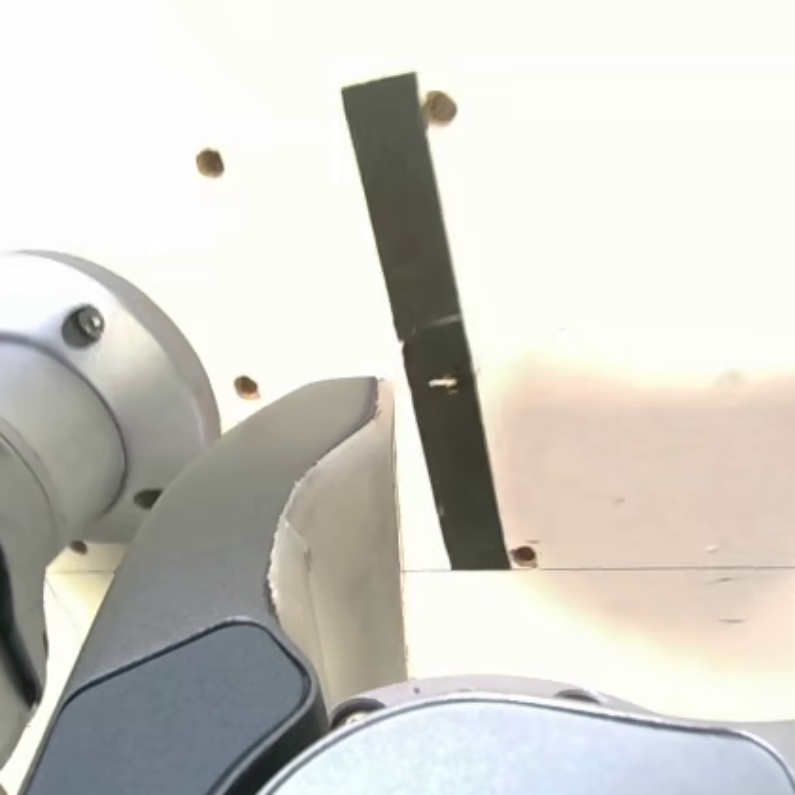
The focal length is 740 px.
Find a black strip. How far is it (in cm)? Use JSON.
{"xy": [380, 108], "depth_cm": 18.1}
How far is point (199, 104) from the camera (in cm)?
19.2
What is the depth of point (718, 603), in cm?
22.9
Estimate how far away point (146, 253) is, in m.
0.217
